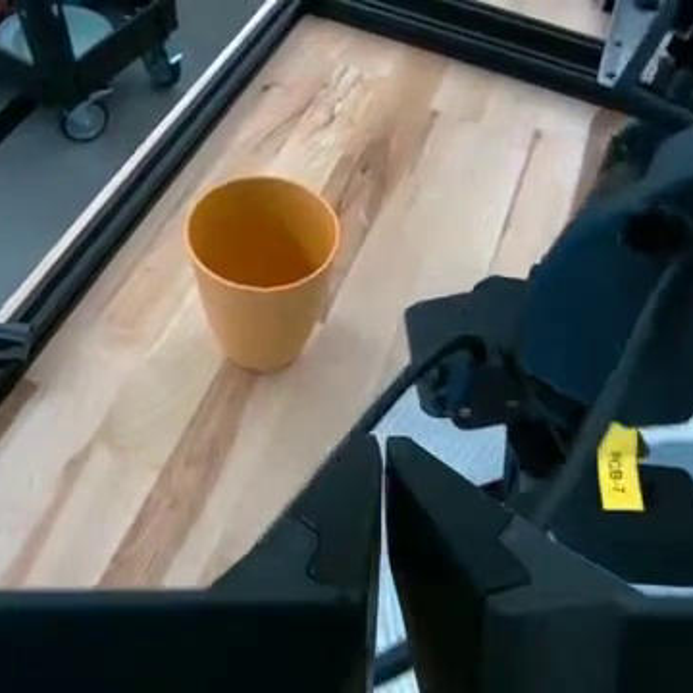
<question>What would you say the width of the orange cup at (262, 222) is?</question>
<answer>2.6 inches</answer>
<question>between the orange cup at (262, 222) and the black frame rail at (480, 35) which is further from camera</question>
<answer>the black frame rail</answer>
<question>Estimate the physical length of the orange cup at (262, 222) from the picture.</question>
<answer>4.4 inches</answer>
